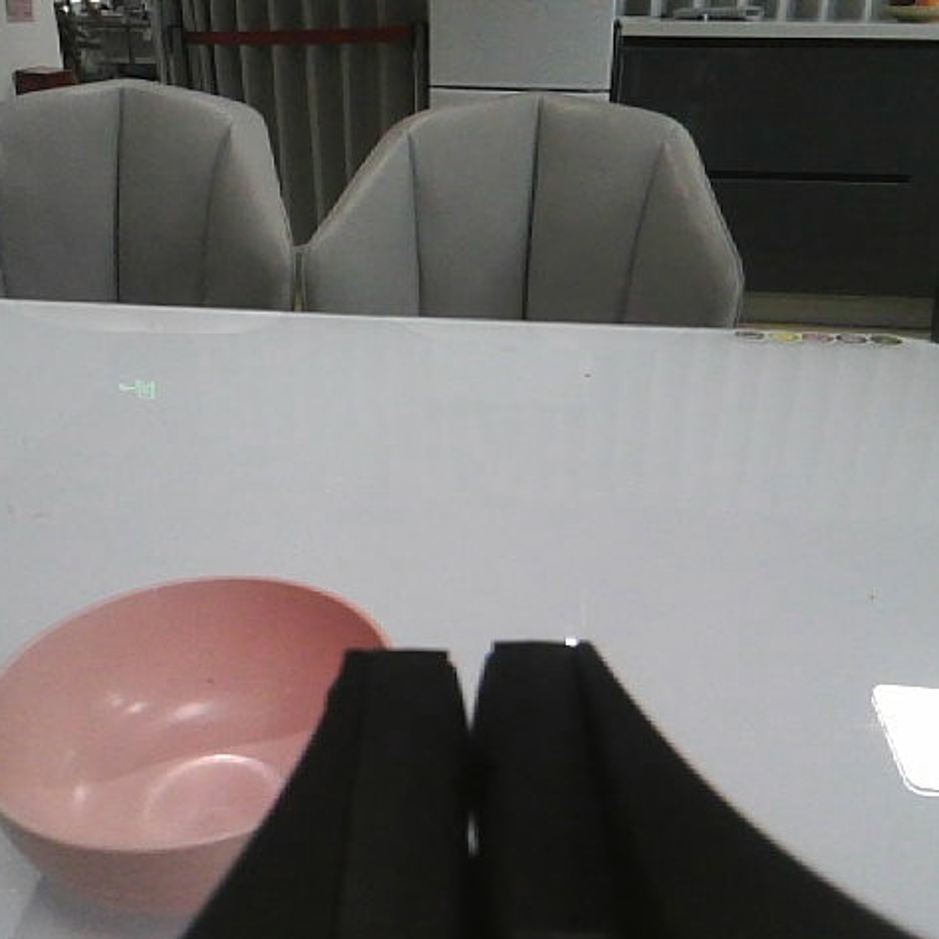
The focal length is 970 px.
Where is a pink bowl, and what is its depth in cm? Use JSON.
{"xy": [145, 729], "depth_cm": 36.1}
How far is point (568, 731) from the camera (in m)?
0.095
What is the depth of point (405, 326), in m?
0.859
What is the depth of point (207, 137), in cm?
113.8
